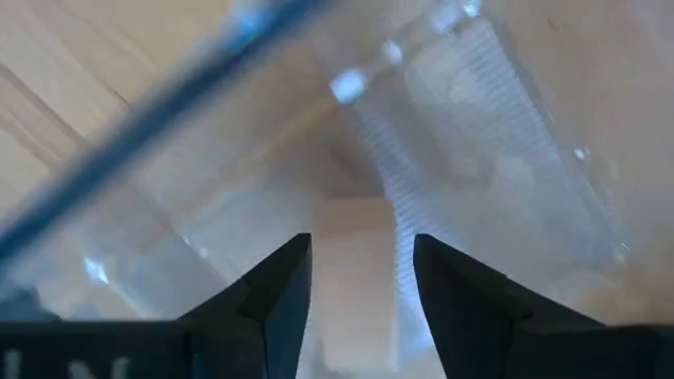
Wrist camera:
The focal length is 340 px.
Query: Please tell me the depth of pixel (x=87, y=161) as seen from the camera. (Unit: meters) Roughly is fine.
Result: 0.14m
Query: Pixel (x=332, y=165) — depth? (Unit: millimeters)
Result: 130mm
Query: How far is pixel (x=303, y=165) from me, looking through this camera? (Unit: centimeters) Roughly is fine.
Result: 13cm
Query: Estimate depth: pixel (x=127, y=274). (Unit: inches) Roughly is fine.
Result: 6in
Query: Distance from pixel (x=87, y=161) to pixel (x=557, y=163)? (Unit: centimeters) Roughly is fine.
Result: 18cm
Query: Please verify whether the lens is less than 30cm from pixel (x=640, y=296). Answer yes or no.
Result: Yes
